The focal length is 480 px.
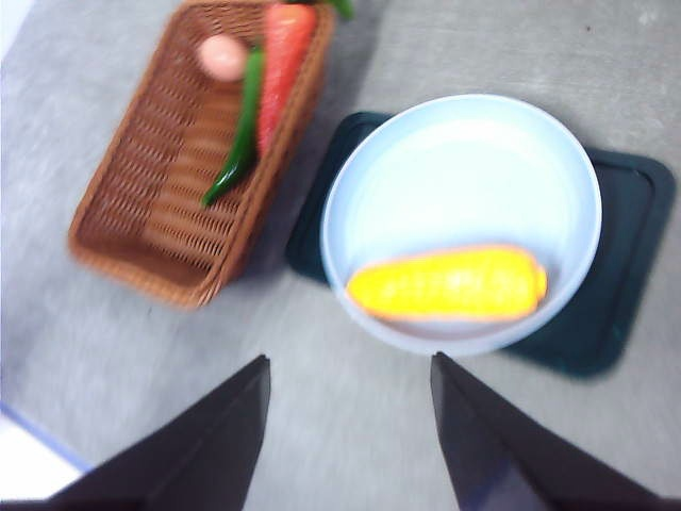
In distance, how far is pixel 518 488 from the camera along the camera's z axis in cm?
7.2

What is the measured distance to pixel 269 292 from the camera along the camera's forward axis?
427mm

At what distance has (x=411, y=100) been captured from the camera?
43.1 cm

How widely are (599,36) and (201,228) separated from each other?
0.381 meters

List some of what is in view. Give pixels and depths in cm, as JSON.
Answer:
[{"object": "plate", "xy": [468, 171], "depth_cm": 37.9}, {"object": "corn", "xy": [447, 283], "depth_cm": 31.6}, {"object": "green pepper", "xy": [239, 144], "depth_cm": 44.4}, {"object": "basket", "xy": [161, 171], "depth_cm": 50.4}]

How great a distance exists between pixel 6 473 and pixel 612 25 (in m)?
0.691

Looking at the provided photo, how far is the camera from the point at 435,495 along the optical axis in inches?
12.91

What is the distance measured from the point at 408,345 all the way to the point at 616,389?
0.137m

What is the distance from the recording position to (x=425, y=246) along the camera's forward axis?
1.232 ft

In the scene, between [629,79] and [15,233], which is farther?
[15,233]

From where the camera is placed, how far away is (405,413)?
1.148ft

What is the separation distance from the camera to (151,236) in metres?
0.492

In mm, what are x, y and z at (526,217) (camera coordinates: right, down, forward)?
(129, -26, 350)

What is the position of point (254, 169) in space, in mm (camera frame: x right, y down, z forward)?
(-88, -79, 450)

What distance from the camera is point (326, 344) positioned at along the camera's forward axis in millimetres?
390

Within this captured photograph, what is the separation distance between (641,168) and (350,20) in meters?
0.306

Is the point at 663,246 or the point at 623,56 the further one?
the point at 623,56

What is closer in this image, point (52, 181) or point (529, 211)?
point (529, 211)
